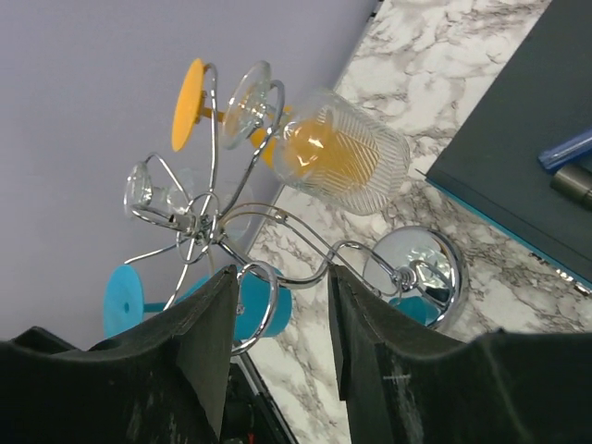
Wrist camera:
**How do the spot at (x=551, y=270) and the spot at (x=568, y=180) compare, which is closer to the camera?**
the spot at (x=568, y=180)

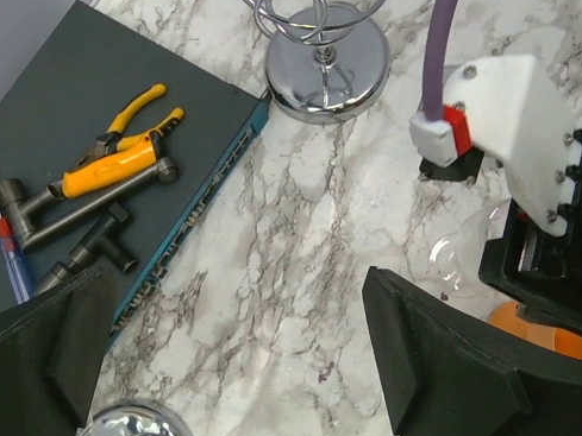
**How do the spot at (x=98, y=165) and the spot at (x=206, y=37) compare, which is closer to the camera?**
the spot at (x=98, y=165)

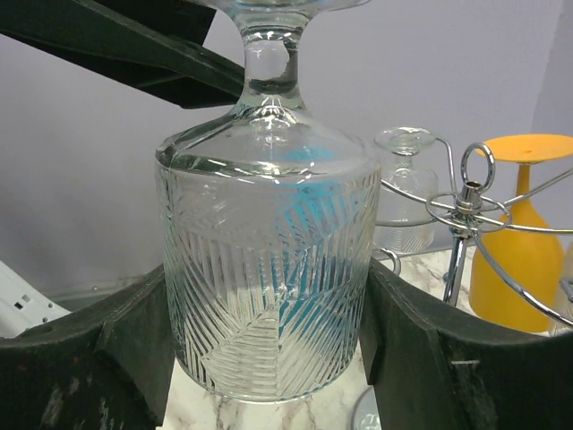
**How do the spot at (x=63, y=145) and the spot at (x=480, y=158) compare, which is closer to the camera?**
the spot at (x=63, y=145)

